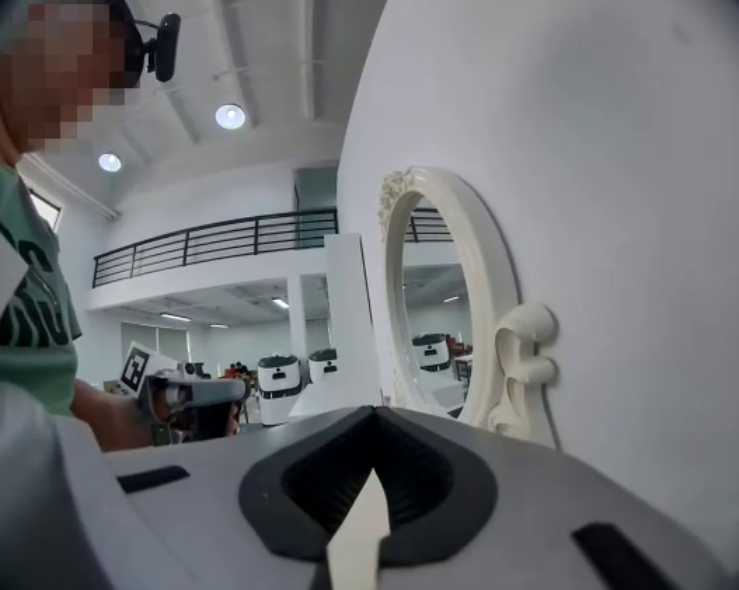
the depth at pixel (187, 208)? Roughly 359.2 cm
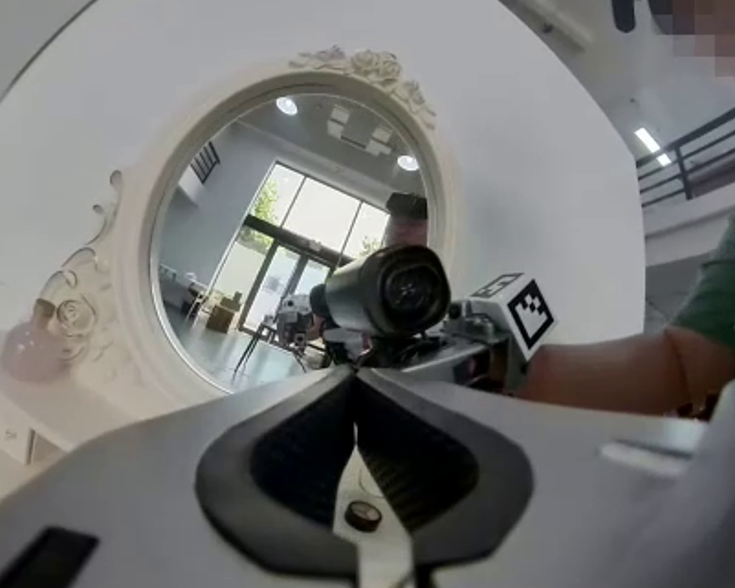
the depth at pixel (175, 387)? Roughly 34.2 cm
